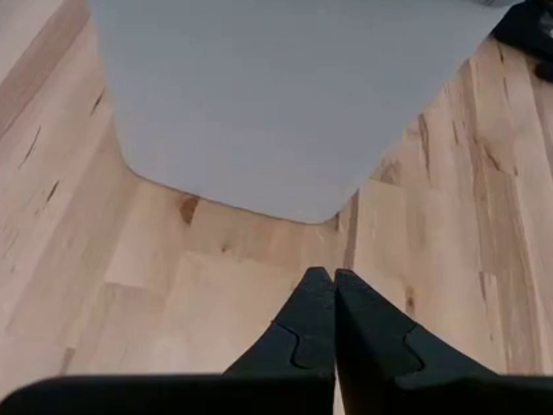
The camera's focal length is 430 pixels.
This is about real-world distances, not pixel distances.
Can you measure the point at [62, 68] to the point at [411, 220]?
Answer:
Just about 33.0 centimeters.
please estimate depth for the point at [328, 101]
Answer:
Approximately 22.6 centimeters.
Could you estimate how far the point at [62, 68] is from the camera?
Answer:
37.6 centimeters, roughly.
